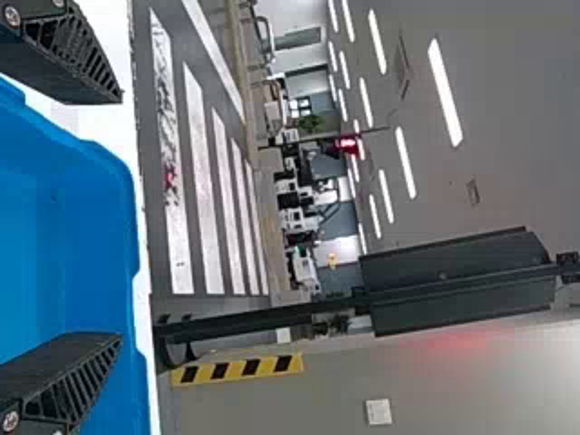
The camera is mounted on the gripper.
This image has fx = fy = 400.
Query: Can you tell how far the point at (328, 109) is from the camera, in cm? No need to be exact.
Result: 825
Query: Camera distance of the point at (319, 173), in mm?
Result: 8970
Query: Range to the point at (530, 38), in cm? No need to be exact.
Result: 300
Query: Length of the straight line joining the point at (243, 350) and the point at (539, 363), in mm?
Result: 1701
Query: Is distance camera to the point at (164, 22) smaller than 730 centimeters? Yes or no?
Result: yes
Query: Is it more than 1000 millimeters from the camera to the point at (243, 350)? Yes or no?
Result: yes
